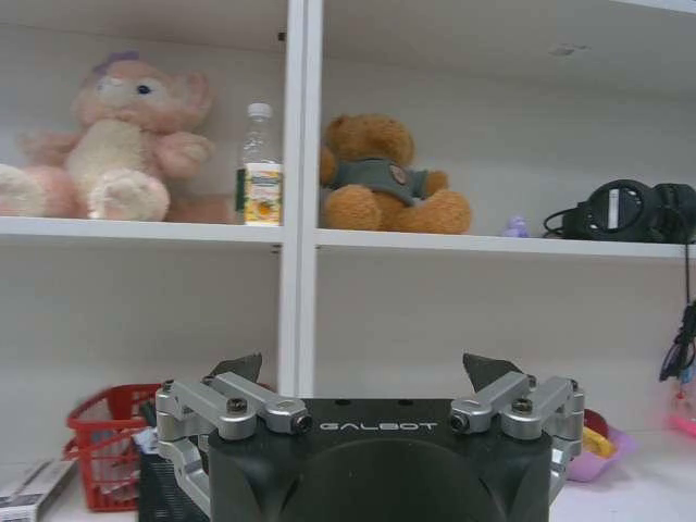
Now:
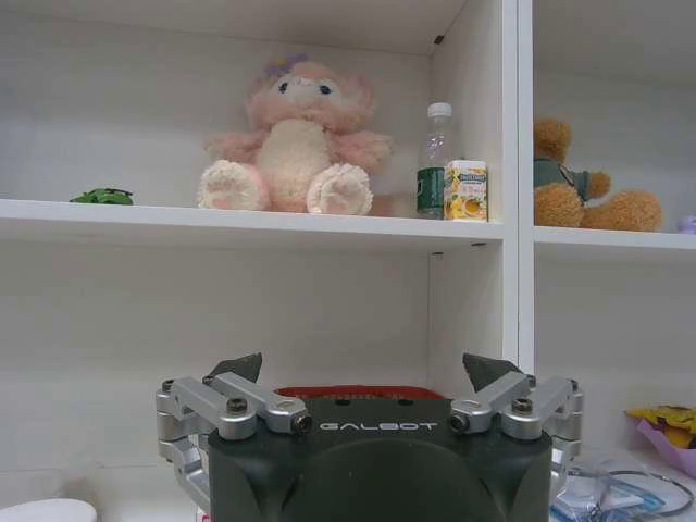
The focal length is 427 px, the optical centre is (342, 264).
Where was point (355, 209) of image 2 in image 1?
[134, 214]
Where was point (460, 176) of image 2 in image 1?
[252, 179]
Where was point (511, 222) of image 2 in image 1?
[293, 225]
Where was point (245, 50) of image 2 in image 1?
[83, 46]
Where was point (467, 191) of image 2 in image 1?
[259, 194]
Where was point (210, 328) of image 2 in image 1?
[49, 327]
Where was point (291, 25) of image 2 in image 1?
[124, 21]
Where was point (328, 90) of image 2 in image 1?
[148, 90]
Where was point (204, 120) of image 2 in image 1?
[41, 117]
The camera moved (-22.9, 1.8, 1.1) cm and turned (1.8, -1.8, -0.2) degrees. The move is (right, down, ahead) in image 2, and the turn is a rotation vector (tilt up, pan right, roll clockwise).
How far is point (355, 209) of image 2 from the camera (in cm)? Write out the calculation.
In image 1: (134, 214)
Lens distortion: small
Corrected for the turn = (134, 214) rotated by (-1.8, 1.8, 0.2) degrees = (151, 227)
Disparity in x = 151 - 355 = -204 px
Pixels from centre = 151 - 342 = -191 px
Depth = (focal length * move right - pixels from centre * move ahead) / disparity = (427 * (-22.9) - (-191) * 1.1) / (-204) = (-9778.3 - (-210.1)) / (-204) = -9568.2 / (-204) = 46.9 cm
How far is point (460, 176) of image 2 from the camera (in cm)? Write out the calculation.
In image 1: (252, 179)
Lens distortion: small
Corrected for the turn = (252, 179) rotated by (-1.8, 1.8, 0.2) degrees = (267, 193)
Disparity in x = 267 - 460 = -193 px
Pixels from centre = 267 - 342 = -75 px
Depth = (focal length * move right - pixels from centre * move ahead) / disparity = (427 * (-22.9) - (-75) * 1.1) / (-193) = (-9778.3 - (-82.5)) / (-193) = -9695.8 / (-193) = 50.2 cm
